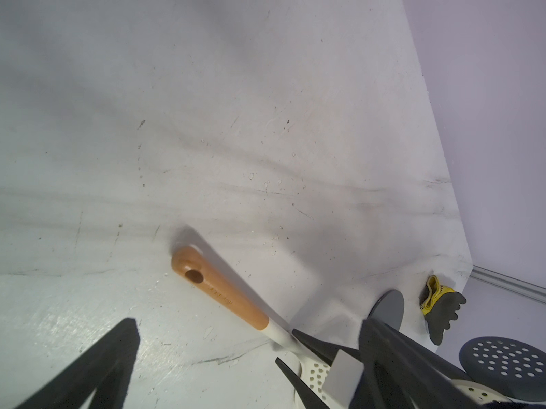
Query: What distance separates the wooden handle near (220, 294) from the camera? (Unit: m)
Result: Roughly 0.203 meters.
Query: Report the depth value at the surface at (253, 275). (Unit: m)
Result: Somewhere near 0.234 meters.
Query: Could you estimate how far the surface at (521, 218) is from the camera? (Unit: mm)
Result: Roughly 521 millimeters.
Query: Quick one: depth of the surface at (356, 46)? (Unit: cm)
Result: Roughly 25.8 centimeters from the viewpoint.
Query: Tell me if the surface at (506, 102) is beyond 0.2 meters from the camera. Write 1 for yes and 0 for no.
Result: 1
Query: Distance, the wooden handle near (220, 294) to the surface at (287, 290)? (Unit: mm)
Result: My estimate is 93 millimeters.
